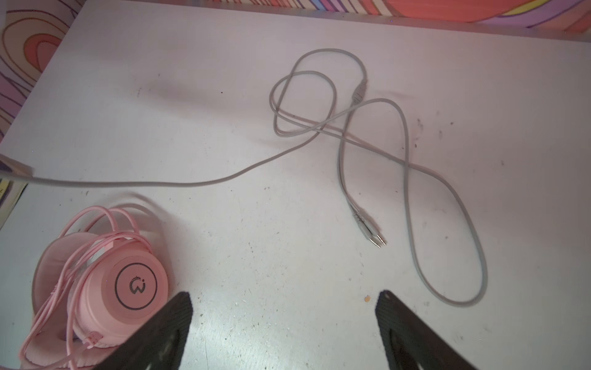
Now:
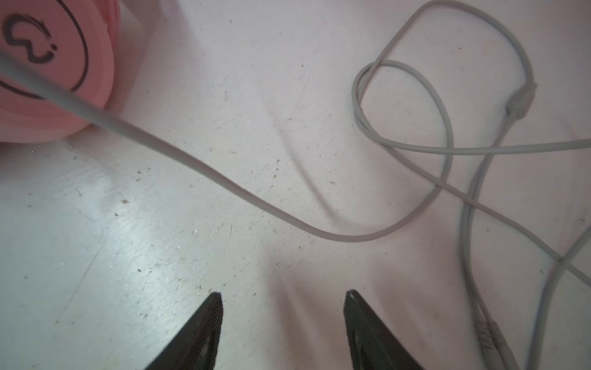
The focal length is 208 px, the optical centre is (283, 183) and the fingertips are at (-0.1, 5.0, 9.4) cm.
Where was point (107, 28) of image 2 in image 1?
[149, 252]
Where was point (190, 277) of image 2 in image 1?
[247, 324]
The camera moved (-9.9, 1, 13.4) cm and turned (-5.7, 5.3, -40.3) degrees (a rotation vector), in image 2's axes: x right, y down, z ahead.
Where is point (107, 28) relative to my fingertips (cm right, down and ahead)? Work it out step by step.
Match in image 1: (149, 252)
Lens distortion: small, but non-square pixels can throw off triangulation
Depth ≈ 14.2 cm
Right of the camera ≈ -12.1 cm
Down from the camera ≈ -10.0 cm
Offset = (right, down, depth) − fingertips = (-12.1, -10.0, 14.2) − (-0.1, 5.0, 9.4) = (-12.0, -15.0, 4.8) cm
Between the fingers? no
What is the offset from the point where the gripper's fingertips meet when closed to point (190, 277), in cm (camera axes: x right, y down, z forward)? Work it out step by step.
Match in image 1: (247, 324)
Lens distortion: small, but non-square pixels can throw off triangulation
Depth ≈ 13.6 cm
Right of the camera ≈ -6.1 cm
Down from the camera ≈ 5.7 cm
Offset = (right, down, depth) − fingertips = (-6.1, 5.7, 13.6) − (-0.1, 5.0, 9.4) = (-6.0, 0.7, 4.2) cm
Between the fingers? no
